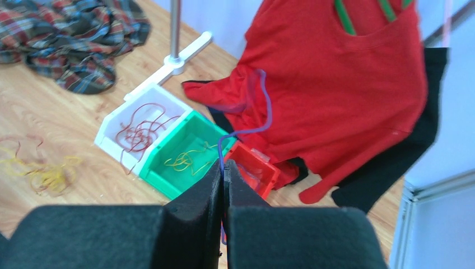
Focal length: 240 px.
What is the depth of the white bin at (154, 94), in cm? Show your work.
Actual size ≈ 18.5 cm
Edge pixels: (112, 156), (167, 91)
Size in the image = √((167 - 112)² + (156 - 91)²) = 85 px
Distance = focal length · actual size / size in the image = 240 · 18.5 / 85 = 52.2 cm
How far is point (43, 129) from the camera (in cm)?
51.8
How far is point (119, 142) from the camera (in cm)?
53.6
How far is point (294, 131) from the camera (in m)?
0.529
